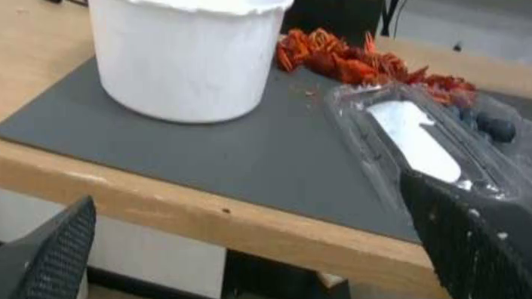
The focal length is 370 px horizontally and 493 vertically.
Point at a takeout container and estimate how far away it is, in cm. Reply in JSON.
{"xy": [186, 32], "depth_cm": 30.8}
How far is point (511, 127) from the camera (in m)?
0.391
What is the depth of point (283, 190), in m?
0.292
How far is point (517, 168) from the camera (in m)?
0.322
